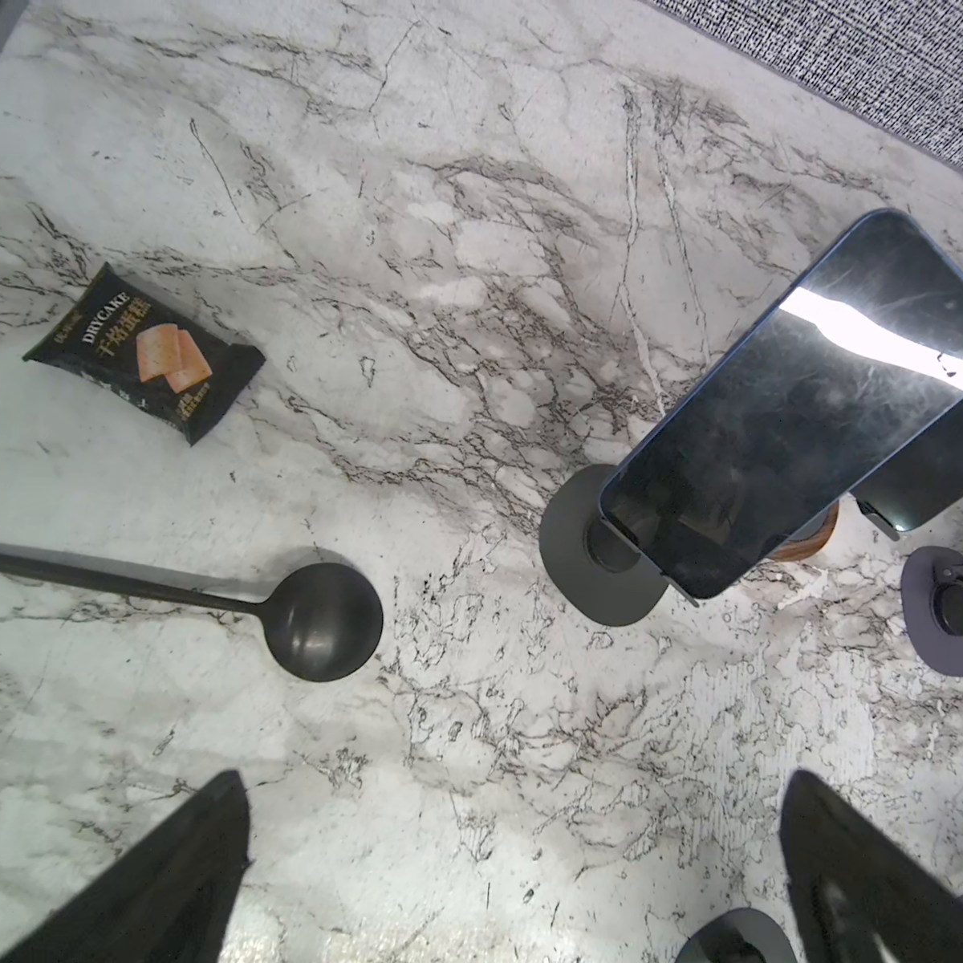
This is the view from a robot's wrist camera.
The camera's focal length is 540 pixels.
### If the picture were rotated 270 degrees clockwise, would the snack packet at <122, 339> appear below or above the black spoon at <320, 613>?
below

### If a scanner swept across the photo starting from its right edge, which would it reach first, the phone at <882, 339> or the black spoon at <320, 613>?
the phone

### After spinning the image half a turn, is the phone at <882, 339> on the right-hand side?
no

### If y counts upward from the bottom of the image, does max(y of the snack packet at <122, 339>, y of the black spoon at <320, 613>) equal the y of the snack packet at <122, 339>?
yes

